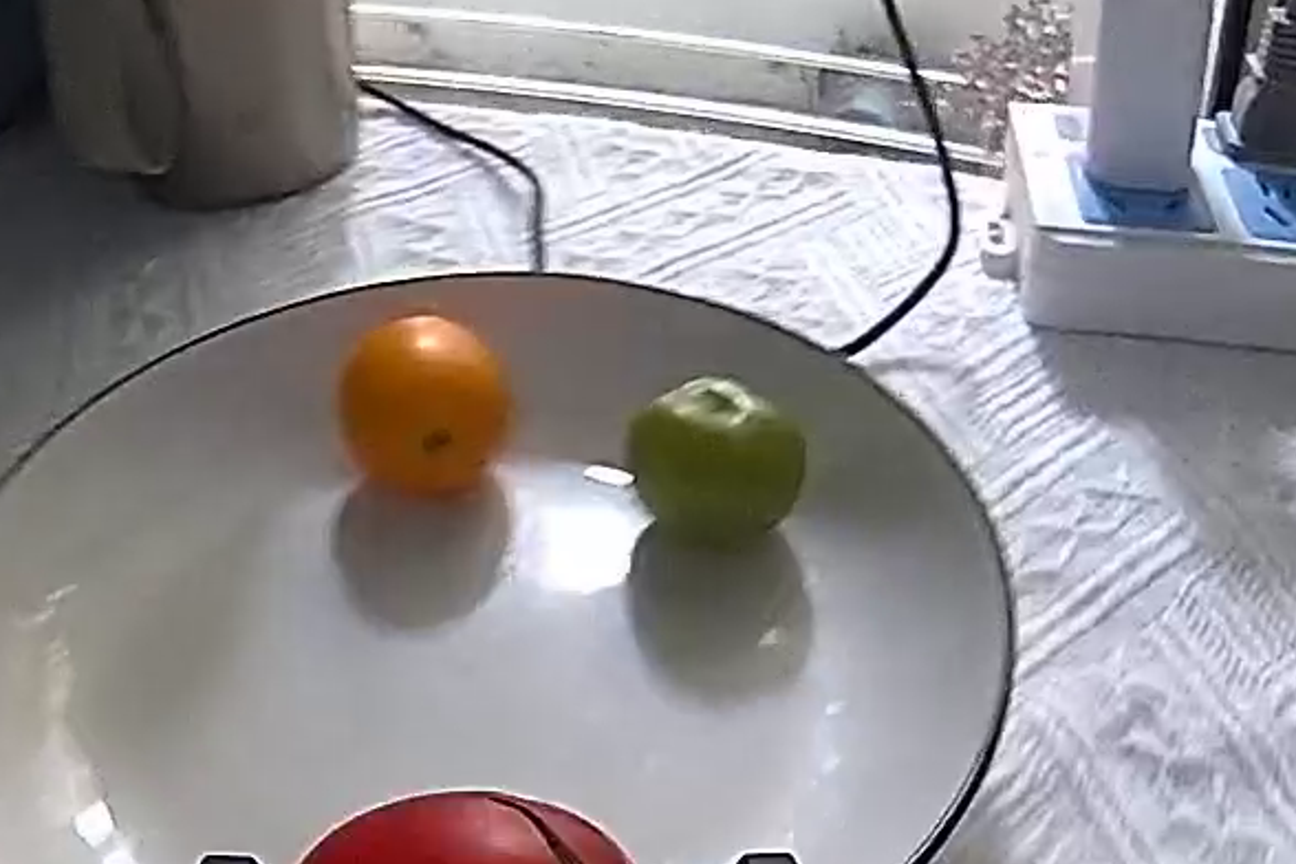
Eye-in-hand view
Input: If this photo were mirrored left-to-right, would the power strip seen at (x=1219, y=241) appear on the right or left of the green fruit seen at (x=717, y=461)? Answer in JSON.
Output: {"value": "left"}
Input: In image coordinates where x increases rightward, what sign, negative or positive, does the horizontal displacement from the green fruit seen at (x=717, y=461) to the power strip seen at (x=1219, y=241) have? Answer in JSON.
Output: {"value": "positive"}
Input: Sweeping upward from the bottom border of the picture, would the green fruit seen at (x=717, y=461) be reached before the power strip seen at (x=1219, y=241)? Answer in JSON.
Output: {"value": "yes"}
